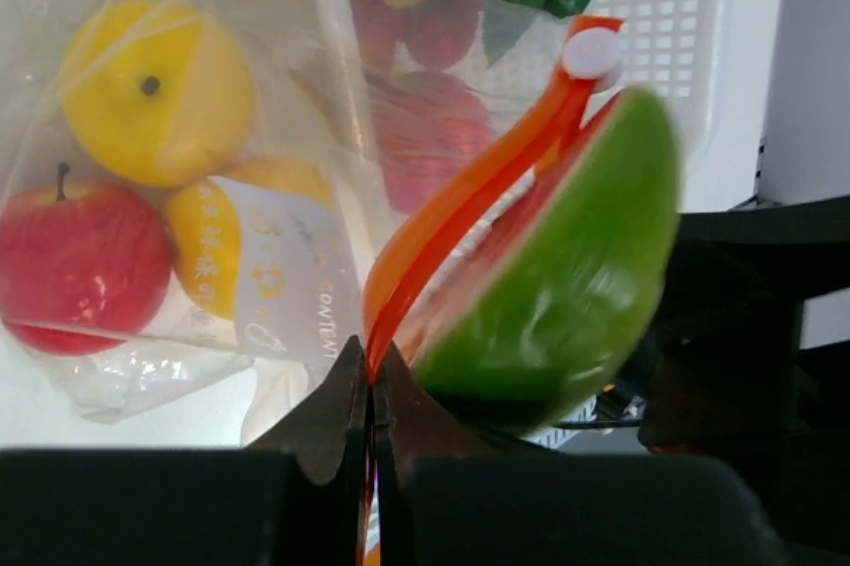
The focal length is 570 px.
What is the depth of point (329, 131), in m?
0.282
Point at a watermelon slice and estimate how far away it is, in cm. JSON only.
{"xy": [529, 329], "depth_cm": 12.3}
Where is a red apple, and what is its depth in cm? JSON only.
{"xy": [72, 258], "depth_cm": 24.2}
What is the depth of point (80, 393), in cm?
32.1
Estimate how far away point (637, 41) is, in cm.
37.0
